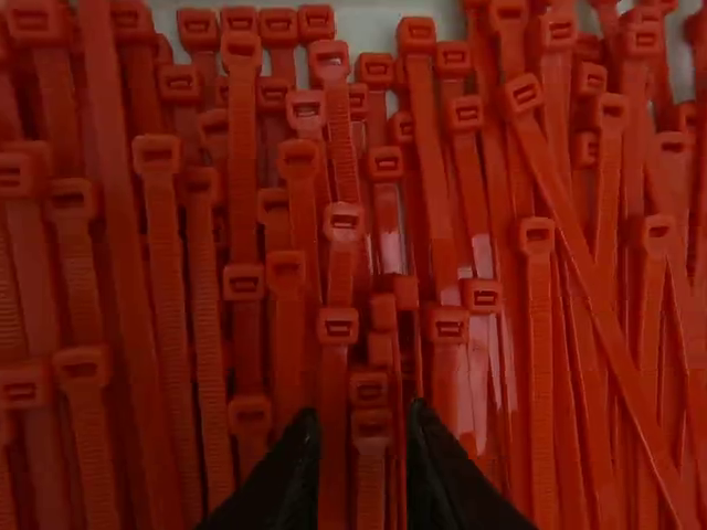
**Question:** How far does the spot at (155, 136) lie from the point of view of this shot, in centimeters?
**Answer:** Maybe 8.8 centimeters.

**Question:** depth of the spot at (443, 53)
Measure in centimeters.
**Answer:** The depth is 10.7 centimeters.

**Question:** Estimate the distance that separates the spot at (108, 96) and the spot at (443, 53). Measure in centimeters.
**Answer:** roughly 7.7 centimeters

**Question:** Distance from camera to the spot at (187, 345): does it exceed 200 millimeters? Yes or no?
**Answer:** no

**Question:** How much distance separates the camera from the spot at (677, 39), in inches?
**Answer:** The spot at (677, 39) sits about 5.0 inches away.

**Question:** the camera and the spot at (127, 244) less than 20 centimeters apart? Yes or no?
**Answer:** yes

